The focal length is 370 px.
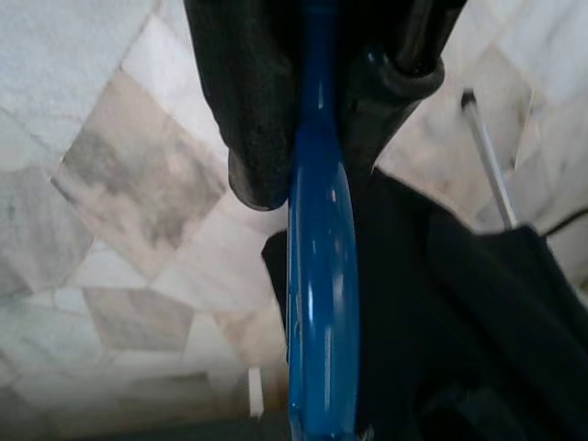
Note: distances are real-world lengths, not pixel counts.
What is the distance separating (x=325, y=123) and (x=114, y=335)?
1.153 meters

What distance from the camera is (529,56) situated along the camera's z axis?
0.790m

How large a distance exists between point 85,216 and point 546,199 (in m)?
1.201

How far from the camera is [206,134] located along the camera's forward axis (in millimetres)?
758

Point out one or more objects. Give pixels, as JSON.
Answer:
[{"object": "blue hanger", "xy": [317, 276]}]

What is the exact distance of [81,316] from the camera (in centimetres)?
97.9

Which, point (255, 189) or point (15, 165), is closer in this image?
point (255, 189)

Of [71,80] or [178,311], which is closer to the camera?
[71,80]

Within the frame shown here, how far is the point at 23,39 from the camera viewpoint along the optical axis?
0.622 m

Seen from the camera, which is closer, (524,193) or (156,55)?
(156,55)

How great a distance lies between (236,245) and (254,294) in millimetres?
186

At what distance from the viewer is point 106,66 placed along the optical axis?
0.662 m

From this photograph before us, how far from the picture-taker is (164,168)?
2.579 ft

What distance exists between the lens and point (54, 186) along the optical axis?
2.533 ft

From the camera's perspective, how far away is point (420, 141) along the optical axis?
84.9cm

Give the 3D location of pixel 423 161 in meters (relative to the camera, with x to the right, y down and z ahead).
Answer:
(0.307, -0.155, 0.880)

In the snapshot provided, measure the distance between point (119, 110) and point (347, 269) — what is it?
77.0cm

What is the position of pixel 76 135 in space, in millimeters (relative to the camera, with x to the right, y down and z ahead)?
(-433, -179, 720)
